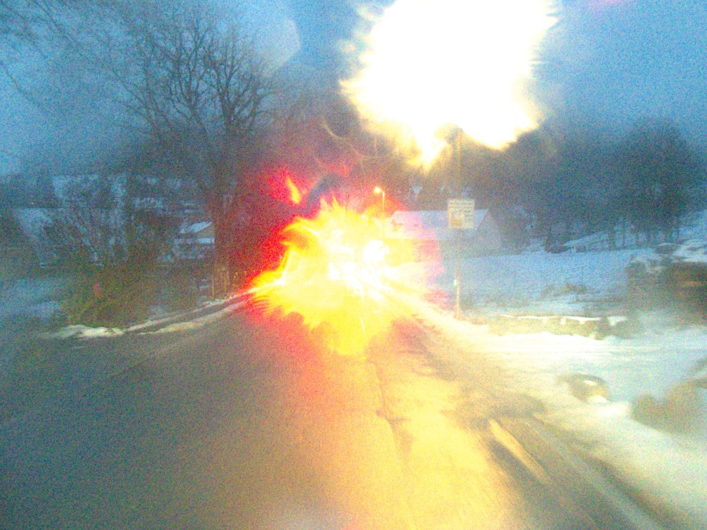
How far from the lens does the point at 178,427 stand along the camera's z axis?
295 inches

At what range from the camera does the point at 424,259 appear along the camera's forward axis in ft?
237

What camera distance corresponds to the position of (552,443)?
6.76m

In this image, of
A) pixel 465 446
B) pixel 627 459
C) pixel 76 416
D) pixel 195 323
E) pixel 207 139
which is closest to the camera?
pixel 627 459

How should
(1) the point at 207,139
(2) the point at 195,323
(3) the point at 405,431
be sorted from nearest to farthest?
1. (3) the point at 405,431
2. (2) the point at 195,323
3. (1) the point at 207,139

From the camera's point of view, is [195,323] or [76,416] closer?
[76,416]

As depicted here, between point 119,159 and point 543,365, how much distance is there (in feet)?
136

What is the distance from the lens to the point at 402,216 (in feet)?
237

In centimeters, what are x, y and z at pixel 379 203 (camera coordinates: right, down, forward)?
(237, -525, 7221)

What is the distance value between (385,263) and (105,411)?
64073 millimetres

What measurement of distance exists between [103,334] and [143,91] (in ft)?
90.0

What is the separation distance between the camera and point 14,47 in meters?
10.4

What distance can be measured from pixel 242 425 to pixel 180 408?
1.32 metres

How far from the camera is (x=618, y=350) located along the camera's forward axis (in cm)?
1296

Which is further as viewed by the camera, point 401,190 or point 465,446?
point 401,190

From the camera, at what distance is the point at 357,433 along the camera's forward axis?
7429 mm

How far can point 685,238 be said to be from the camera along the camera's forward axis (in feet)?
81.0

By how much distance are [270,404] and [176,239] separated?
22.6m

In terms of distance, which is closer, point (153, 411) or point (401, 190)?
point (153, 411)

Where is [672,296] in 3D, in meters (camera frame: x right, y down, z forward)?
(10.30, 0.97, 25.73)

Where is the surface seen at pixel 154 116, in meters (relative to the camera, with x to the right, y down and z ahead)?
(-11.16, -7.92, 45.22)

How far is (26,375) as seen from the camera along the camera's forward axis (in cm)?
1248

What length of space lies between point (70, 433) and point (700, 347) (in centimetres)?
995
